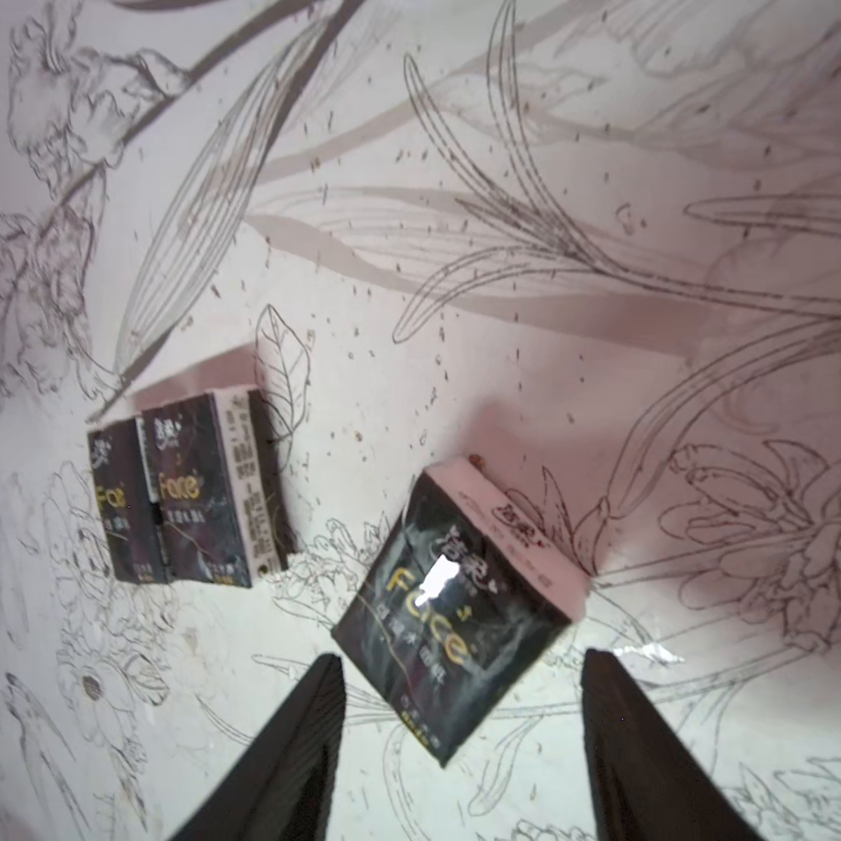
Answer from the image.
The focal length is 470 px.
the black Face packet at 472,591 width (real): 5.8 cm
